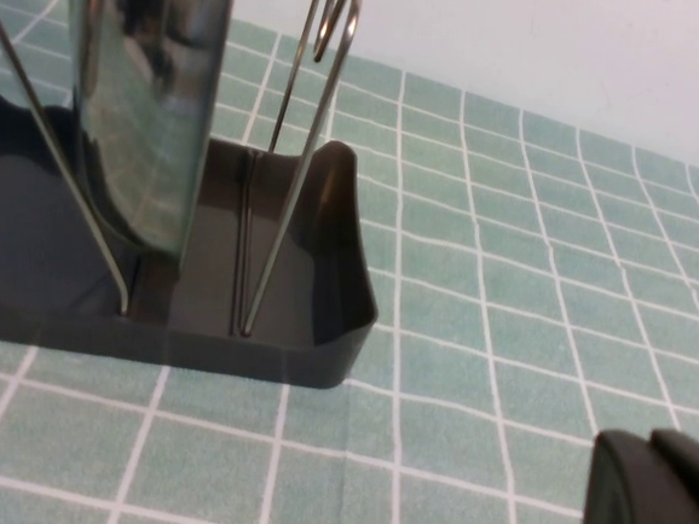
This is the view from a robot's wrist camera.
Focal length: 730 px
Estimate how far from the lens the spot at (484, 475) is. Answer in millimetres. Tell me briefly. That's 303 millimetres.
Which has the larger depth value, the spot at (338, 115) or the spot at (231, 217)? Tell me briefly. The spot at (338, 115) is farther.
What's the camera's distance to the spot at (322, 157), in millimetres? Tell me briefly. Somewhere near 386 millimetres.
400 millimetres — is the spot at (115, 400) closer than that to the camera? yes
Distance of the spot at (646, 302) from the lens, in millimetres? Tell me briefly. 438 millimetres from the camera.
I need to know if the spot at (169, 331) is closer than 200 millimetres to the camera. no
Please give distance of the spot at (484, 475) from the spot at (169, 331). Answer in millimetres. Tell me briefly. About 141 millimetres apart.
